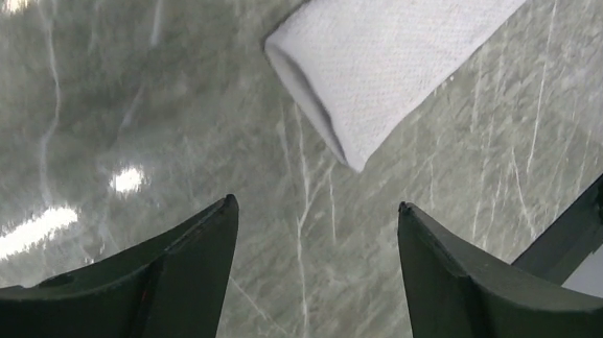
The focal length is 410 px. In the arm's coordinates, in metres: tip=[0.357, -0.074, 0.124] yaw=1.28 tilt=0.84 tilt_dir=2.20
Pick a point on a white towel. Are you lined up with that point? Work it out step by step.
White towel: at (363, 51)
Spot straight below the gripper: (217, 151)
Offset right in the image: about 0.097 m
Offset up in the image: about 0.058 m
Image right, in the arm's axes = (cos(yaw), sin(yaw)) = (cos(1.28), sin(1.28)) = (0.287, 0.958)
Image up, in the arm's axes = (-sin(yaw), cos(yaw)) = (-0.958, 0.287)
Move = offset right * image right + offset up * image up = 0.097 * (0.287, 0.958) + 0.058 * (-0.958, 0.287) = (-0.028, 0.110) m
New position = tip + move = (0.357, -0.074) + (-0.028, 0.110) = (0.329, 0.036) m
Length of the move = sqrt((-0.028)^2 + 0.110^2) = 0.114 m
Lined up (within 0.02 m)? 0.114 >= 0.02, so no
